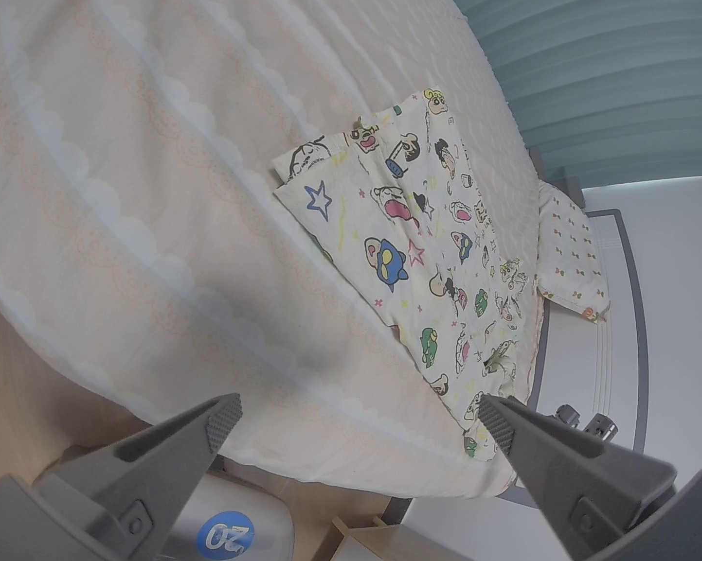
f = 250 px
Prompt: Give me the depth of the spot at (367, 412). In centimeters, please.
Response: about 21.4 centimeters

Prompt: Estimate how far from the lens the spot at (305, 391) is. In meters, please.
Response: about 0.174 meters

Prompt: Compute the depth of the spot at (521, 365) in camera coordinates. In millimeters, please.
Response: about 643 millimeters

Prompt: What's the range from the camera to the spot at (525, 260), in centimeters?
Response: about 68.5 centimeters

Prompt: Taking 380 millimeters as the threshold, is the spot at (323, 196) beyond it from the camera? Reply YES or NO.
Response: NO

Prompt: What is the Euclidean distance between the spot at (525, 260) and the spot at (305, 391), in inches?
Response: about 30.9 inches

